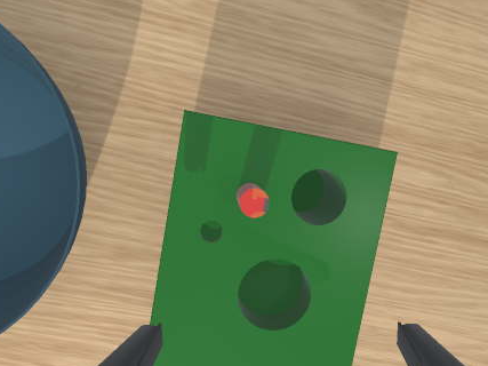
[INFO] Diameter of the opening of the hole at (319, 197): 2 cm
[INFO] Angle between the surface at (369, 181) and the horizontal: 0°
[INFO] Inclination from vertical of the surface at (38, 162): 90°
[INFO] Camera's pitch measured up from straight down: 6°
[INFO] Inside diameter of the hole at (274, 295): 3 cm
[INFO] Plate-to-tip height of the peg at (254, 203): 2 cm
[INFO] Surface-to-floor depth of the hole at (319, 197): 4 cm
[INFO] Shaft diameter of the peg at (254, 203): 1 cm
